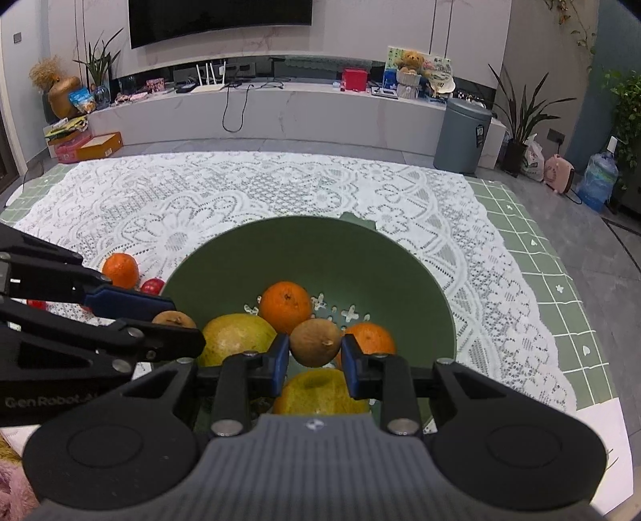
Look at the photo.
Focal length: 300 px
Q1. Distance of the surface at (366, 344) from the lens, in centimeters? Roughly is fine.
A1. 22 cm

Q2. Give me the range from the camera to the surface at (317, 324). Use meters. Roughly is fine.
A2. 0.15 m

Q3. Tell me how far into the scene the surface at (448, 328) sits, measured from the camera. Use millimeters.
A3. 180 mm

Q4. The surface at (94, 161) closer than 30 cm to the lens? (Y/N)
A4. N

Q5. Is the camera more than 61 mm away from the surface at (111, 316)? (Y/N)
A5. Y

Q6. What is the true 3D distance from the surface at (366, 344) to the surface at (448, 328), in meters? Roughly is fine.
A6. 0.06 m

